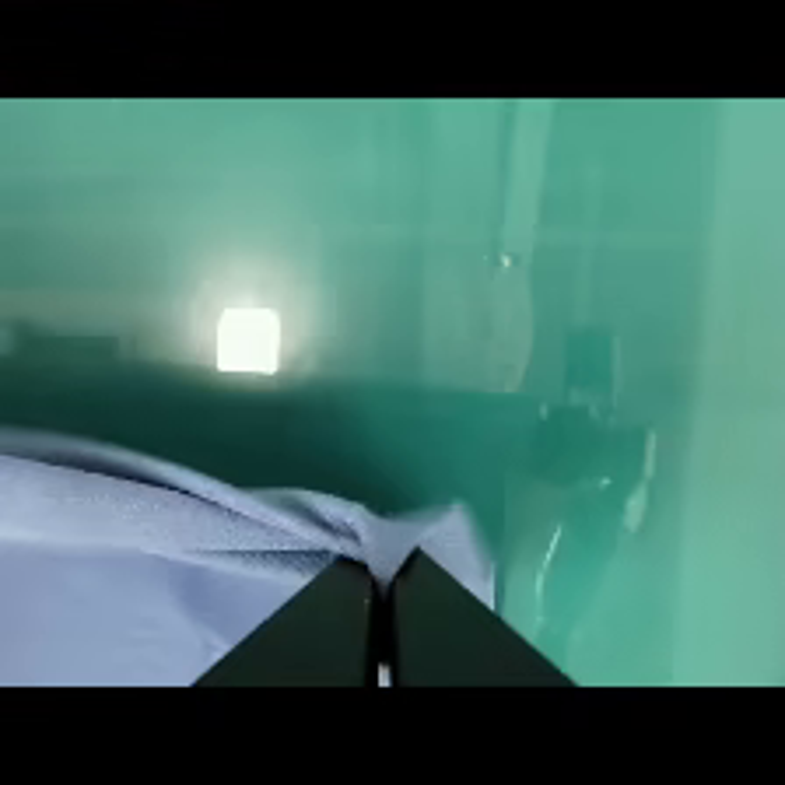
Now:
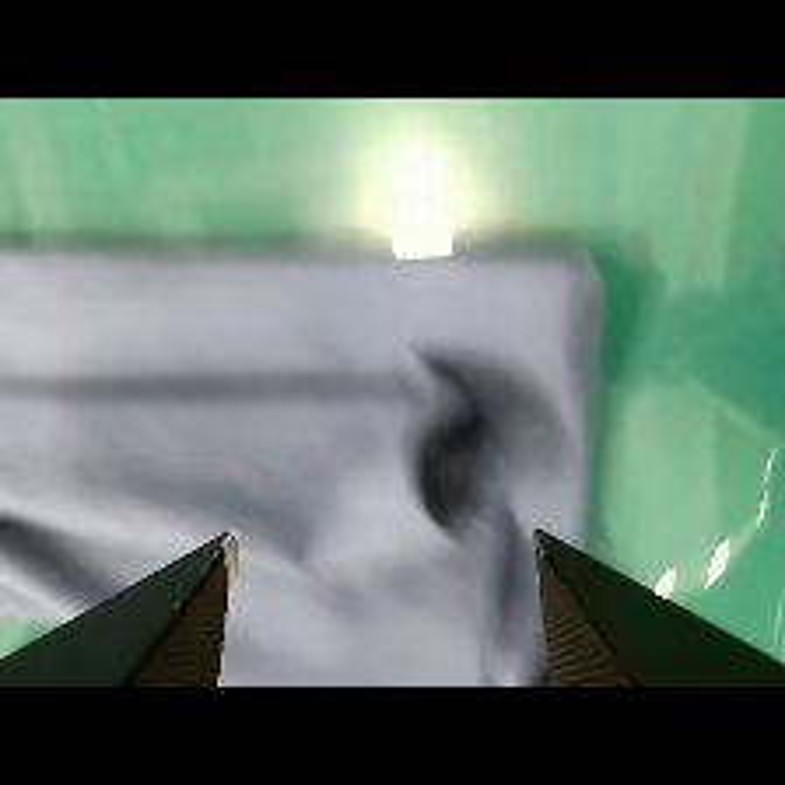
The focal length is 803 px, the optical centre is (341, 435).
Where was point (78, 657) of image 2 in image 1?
on the gripper
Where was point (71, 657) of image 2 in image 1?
on the gripper
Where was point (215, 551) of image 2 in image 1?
on the gripper
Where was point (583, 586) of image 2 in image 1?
on the gripper
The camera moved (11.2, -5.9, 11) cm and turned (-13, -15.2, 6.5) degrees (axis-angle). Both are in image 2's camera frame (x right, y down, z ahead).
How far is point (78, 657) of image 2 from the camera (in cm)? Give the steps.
In image 1: it moves with the camera, so can't triangulate
Estimated depth ≈ 10.9 cm
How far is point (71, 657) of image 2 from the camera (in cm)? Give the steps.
In image 1: it moves with the camera, so can't triangulate
Estimated depth ≈ 10.9 cm
